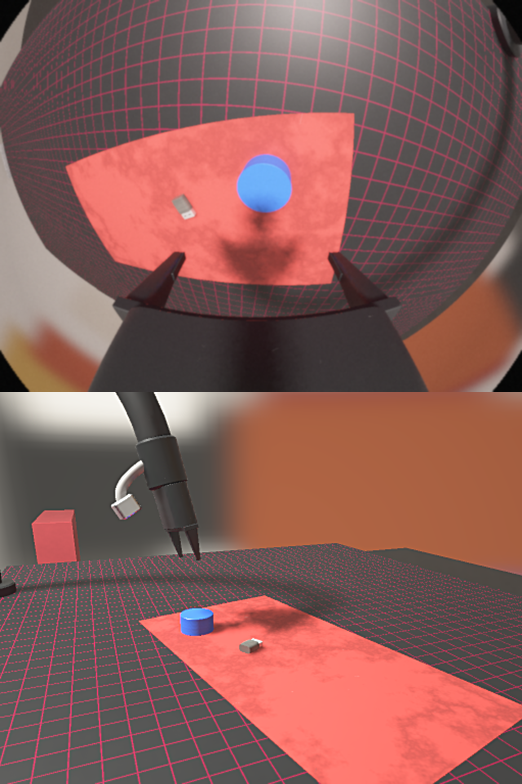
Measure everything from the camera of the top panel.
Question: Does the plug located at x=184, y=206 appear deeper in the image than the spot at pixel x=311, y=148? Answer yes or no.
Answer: yes

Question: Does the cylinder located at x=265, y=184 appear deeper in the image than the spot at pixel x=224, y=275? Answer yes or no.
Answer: no

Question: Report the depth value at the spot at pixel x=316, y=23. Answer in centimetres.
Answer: 11.0 cm

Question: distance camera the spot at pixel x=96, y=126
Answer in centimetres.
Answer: 18.1 cm

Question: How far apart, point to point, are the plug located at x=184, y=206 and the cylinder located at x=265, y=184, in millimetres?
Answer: 108 mm

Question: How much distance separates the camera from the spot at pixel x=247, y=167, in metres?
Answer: 0.161 m

